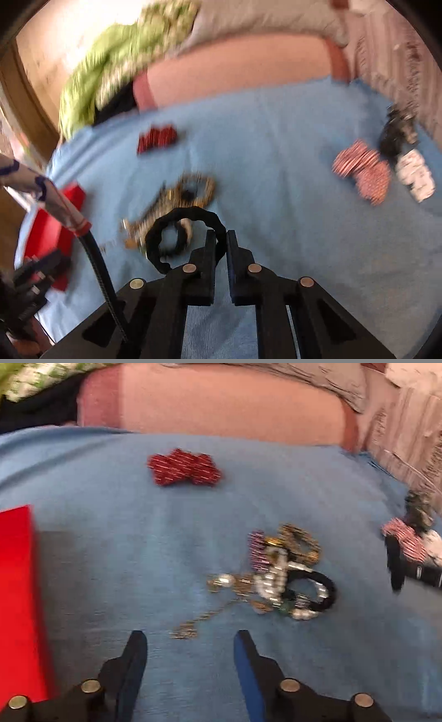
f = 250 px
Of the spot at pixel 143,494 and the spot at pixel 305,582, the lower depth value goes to the spot at pixel 305,582.
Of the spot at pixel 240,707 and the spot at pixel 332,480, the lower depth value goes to the spot at pixel 240,707.
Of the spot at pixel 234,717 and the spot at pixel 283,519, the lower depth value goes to the spot at pixel 234,717.
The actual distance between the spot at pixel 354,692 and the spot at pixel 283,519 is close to 224 mm.
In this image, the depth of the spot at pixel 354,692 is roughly 154 mm.
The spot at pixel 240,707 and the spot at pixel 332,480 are 467 mm apart.
